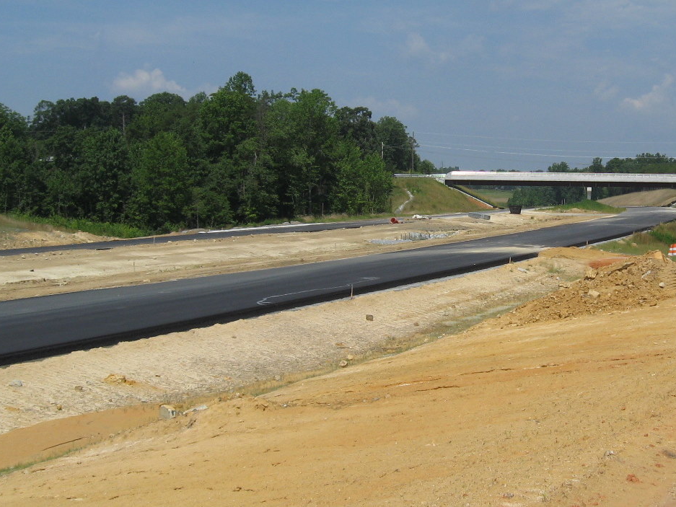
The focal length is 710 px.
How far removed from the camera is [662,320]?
52.6 ft

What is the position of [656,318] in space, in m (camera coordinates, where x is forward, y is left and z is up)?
(16.54, -7.59, -1.55)

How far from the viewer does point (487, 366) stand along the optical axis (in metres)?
13.7

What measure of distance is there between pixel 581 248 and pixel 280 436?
36.5 meters

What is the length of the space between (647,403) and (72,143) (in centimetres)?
8100

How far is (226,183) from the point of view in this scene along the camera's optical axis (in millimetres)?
73607

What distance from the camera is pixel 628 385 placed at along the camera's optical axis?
32.7 ft

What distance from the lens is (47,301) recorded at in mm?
23988

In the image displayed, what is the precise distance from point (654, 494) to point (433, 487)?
2037 mm

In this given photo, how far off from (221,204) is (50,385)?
188 ft

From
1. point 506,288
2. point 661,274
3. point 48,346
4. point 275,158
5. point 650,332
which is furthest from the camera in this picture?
point 275,158

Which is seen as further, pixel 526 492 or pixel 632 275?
pixel 632 275

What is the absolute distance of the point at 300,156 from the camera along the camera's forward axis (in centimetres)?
7929

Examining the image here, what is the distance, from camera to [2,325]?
20.0m

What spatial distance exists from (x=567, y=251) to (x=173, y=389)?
27972 mm

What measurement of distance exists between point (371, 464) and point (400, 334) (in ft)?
46.1

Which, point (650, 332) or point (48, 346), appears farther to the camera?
point (48, 346)

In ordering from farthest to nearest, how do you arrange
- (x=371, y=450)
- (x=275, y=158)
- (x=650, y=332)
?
(x=275, y=158) → (x=650, y=332) → (x=371, y=450)

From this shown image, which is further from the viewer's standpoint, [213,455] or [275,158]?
[275,158]

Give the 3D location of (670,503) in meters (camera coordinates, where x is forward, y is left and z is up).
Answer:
(6.11, -2.93, -2.21)

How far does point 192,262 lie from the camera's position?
37198 mm

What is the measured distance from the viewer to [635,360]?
12.1 m

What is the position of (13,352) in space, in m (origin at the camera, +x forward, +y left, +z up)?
(17.01, 7.50, -2.29)
